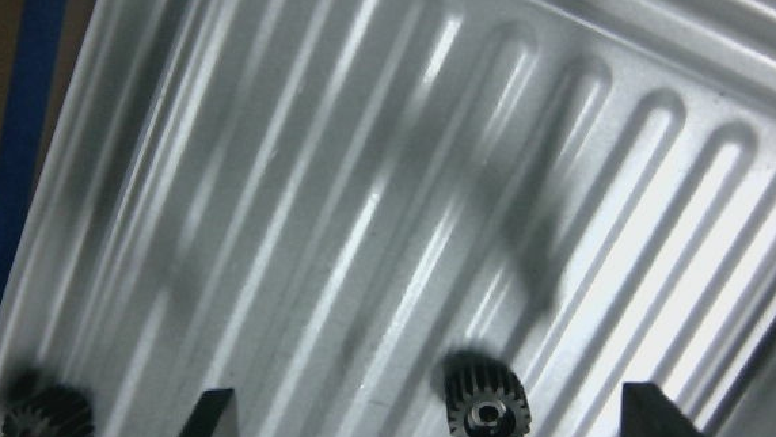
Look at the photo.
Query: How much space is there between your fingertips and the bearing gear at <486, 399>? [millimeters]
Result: about 16 mm
